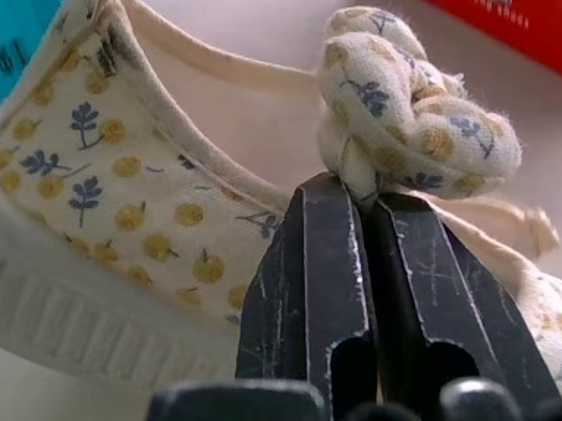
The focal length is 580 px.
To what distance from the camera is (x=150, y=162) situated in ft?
0.414

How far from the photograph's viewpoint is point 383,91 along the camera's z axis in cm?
8.8

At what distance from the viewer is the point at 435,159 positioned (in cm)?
8.6

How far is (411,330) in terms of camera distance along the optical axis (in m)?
0.064

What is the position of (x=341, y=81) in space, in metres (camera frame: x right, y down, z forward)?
(0.010, -0.021, 0.093)

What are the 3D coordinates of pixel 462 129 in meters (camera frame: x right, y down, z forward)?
(0.029, -0.013, 0.089)

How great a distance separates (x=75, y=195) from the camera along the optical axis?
0.418 ft

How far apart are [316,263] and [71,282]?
0.258 ft

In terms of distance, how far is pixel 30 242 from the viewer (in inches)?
5.09

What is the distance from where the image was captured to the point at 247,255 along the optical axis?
0.122m

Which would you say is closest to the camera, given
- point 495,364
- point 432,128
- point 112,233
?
point 495,364

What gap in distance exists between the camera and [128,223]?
0.124m

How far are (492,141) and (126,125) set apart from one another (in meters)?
0.078

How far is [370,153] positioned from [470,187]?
0.057 feet

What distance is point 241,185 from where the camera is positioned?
125 mm

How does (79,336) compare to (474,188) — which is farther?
(79,336)

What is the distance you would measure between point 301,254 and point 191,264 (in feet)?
0.179

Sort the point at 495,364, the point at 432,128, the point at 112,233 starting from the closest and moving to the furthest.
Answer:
1. the point at 495,364
2. the point at 432,128
3. the point at 112,233

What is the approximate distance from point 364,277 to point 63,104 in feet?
0.303

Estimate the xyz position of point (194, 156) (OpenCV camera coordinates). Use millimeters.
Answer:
(-19, -12, 126)

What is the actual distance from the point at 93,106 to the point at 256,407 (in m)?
0.093

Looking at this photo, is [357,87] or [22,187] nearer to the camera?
[357,87]
